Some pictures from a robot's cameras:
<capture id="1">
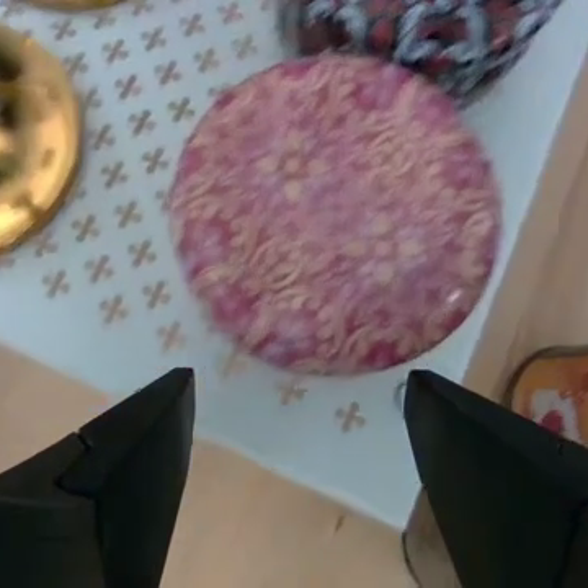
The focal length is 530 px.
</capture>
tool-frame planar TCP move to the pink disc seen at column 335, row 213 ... 6 mm right; 37 mm up.
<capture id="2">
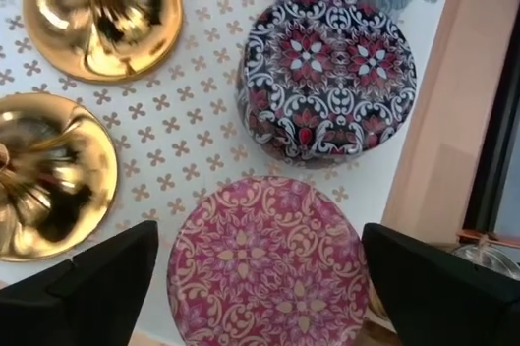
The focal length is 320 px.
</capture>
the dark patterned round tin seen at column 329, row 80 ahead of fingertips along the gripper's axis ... 13 mm.
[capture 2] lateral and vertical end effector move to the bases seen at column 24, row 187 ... 85 mm left; 14 mm up.
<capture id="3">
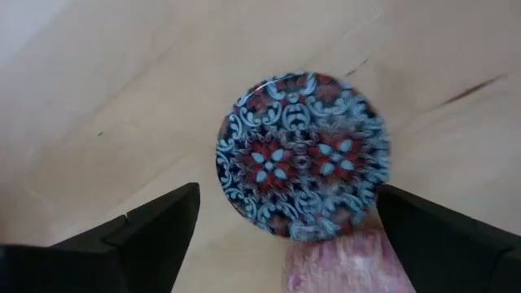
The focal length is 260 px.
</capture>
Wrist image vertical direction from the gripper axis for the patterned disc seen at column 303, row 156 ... Up.
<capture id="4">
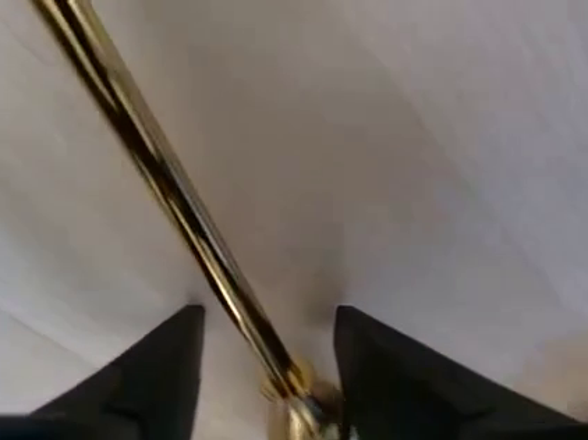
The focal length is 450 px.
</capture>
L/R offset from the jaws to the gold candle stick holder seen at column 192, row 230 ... 18 mm left.
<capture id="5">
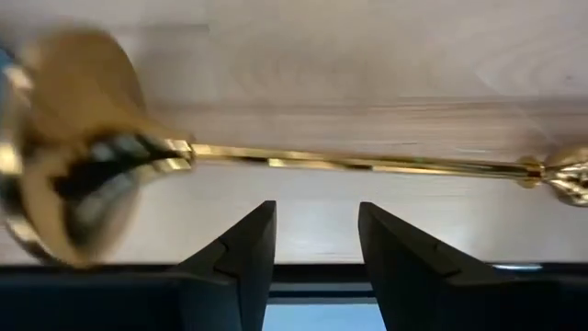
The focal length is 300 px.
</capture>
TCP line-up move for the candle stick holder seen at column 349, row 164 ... 14 mm right; 11 mm up.
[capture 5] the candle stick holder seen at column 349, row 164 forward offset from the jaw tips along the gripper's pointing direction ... 25 mm.
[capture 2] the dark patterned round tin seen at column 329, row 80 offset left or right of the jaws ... 23 mm right.
